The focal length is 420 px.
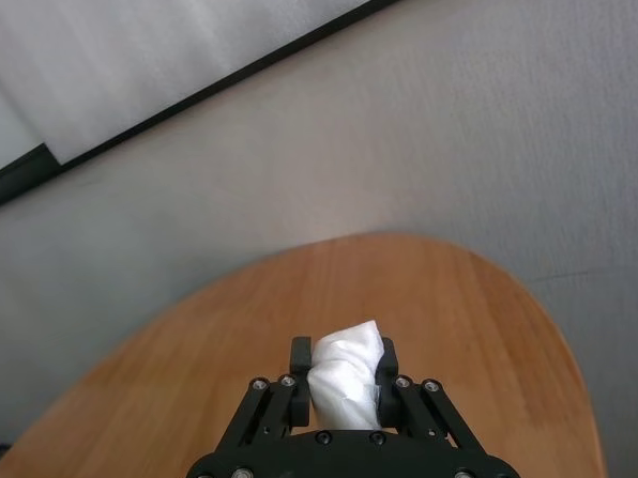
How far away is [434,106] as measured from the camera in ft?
1.477

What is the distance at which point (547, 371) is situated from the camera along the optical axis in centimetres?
27.3

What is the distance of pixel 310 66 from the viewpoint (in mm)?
472

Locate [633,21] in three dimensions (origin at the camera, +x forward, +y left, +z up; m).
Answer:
(0.355, -0.264, 0.182)

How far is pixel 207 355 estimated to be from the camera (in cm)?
47.5

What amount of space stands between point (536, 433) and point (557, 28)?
13.37 inches

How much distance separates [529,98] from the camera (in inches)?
16.30

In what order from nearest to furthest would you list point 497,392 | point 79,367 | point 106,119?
point 497,392 → point 106,119 → point 79,367

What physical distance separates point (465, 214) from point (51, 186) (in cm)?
69.9

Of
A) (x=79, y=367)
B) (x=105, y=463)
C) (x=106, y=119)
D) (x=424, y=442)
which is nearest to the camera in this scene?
(x=424, y=442)

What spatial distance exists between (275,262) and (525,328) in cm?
37.0

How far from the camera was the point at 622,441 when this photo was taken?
603 mm

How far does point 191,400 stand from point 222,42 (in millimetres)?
385

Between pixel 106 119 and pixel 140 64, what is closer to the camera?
pixel 140 64

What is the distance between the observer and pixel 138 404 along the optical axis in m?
0.451

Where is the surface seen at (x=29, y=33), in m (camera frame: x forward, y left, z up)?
(0.551, 0.385, 0.273)

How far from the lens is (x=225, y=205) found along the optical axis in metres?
0.632

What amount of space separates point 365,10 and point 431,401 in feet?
1.218

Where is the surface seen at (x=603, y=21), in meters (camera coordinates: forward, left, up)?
(0.362, -0.244, 0.186)

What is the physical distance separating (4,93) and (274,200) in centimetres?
45.3

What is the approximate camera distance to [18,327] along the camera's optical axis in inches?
45.46

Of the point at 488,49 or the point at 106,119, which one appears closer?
the point at 488,49

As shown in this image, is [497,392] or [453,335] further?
[453,335]
